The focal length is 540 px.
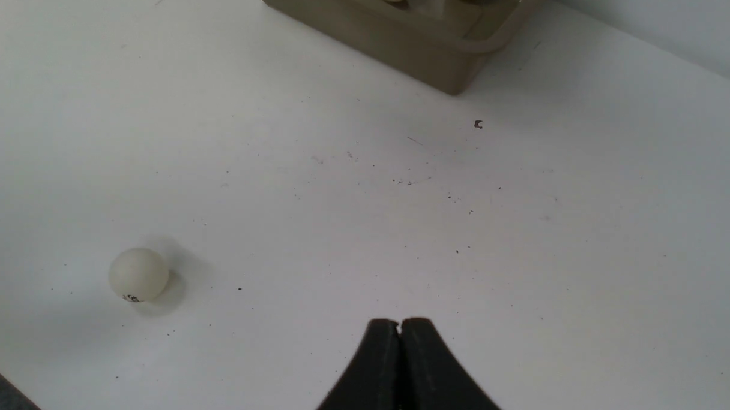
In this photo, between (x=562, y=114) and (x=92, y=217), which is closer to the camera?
(x=92, y=217)

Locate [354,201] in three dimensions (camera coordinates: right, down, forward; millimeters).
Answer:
(-9, -3, 476)

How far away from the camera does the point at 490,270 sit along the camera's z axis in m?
0.444

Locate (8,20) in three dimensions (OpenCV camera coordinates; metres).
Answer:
(-0.366, -0.190, 0.576)

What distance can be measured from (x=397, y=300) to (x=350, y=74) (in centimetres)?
24.3

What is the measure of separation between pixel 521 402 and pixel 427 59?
0.303 m

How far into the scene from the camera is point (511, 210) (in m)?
0.473

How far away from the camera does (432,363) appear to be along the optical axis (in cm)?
9.2

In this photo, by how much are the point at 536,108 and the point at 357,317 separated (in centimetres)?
27.5

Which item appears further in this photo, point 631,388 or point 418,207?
point 418,207

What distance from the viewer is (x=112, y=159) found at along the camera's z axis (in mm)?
493

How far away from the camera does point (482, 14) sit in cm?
60.2

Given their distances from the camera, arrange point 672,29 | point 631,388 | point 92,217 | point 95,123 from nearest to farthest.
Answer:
1. point 631,388
2. point 92,217
3. point 95,123
4. point 672,29

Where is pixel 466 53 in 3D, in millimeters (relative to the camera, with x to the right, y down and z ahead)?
(82, -123, 443)

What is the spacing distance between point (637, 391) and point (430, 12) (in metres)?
0.424

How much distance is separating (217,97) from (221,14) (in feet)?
0.378

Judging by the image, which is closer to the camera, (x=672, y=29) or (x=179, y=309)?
(x=179, y=309)

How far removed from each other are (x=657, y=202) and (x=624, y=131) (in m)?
0.080

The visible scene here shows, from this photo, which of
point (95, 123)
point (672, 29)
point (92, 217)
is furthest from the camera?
point (672, 29)

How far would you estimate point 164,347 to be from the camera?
411 millimetres

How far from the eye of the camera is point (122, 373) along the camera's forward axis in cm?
40.1

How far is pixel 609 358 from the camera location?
0.411m

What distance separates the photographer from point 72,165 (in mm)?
489
